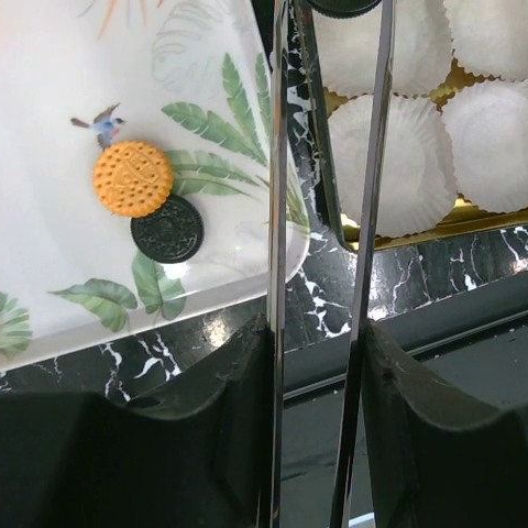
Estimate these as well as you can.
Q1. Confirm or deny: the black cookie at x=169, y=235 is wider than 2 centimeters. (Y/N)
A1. Y.

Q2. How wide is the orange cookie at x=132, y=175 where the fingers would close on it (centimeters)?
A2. ~4.7 centimeters.

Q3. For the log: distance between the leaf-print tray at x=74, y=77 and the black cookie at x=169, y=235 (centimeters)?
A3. ~11.0 centimeters.

